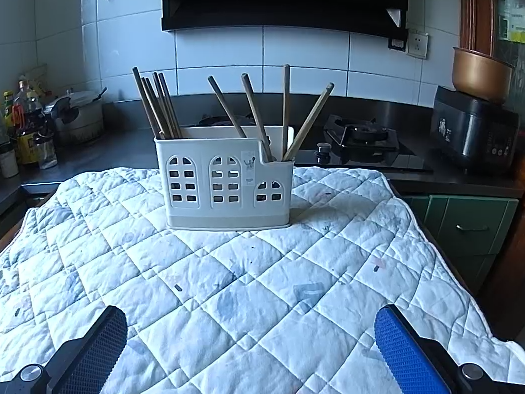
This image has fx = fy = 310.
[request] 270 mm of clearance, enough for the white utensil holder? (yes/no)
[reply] Yes.
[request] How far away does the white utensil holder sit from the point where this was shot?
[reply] Approx. 432 mm.
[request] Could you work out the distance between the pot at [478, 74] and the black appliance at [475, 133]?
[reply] Approx. 190 mm.
